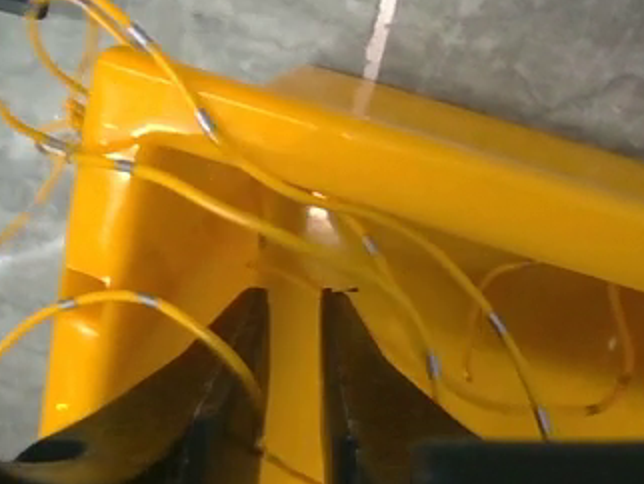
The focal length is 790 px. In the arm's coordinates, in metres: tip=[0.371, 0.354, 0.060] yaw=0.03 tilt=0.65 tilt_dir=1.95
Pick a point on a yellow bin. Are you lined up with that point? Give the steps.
Yellow bin: at (567, 201)
Spot straight below the gripper: (335, 252)
Error right in the picture ≈ 0.047 m
Error up in the picture ≈ 0.033 m
Picture right, in the arm's axes = (cos(yaw), sin(yaw)) = (cos(0.03), sin(0.03)) = (1.000, 0.030)
Picture up, in the arm's axes = (-sin(yaw), cos(yaw)) = (-0.030, 1.000)
Move = error right · picture right + error up · picture up = 0.047 · (1.000, 0.030) + 0.033 · (-0.030, 1.000) = (0.046, 0.034) m
Goal = tip + move = (0.371, 0.354) + (0.046, 0.034) = (0.417, 0.388) m
Length of the move = √(0.046² + 0.034²) = 0.057 m
Lined up (within 0.02 m)? 0.057 ≥ 0.02, so no
